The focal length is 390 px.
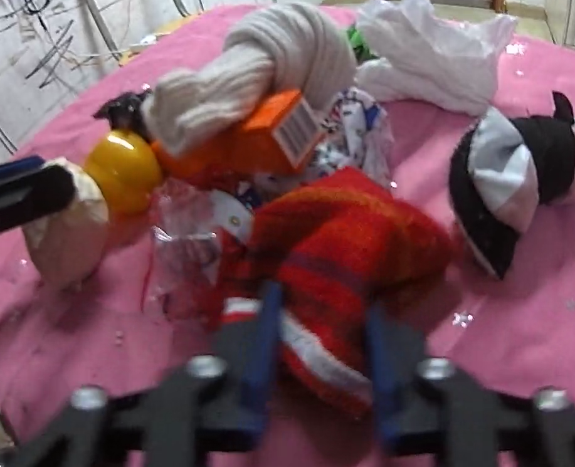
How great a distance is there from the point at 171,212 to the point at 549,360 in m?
0.141

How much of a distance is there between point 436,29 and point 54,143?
288mm

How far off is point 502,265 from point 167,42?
373mm

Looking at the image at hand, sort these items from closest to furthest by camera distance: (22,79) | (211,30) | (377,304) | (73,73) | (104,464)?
(104,464)
(377,304)
(211,30)
(22,79)
(73,73)

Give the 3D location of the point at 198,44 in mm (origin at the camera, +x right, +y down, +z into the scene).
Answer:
(-87, -175, 325)

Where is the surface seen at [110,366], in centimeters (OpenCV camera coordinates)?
(-7.1, 5.3, 13.6)

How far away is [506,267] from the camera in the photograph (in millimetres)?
122

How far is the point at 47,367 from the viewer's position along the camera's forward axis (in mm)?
139

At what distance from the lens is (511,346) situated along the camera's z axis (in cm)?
11.1

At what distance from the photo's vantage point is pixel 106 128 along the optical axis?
26.1 cm

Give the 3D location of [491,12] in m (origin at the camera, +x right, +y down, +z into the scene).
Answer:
(1.262, -1.370, 1.875)

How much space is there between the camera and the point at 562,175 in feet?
0.389

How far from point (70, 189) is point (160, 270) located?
5.4 cm

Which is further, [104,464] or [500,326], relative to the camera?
[500,326]

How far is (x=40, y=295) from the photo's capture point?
0.550 ft

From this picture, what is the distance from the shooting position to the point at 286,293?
110 millimetres

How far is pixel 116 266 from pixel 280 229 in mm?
92

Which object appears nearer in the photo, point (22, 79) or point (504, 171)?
point (504, 171)

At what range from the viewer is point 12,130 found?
0.792 meters

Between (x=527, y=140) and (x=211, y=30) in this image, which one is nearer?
(x=527, y=140)

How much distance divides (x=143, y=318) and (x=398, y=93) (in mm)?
171

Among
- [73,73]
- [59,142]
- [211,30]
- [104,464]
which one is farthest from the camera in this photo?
[73,73]

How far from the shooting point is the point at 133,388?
0.129 m
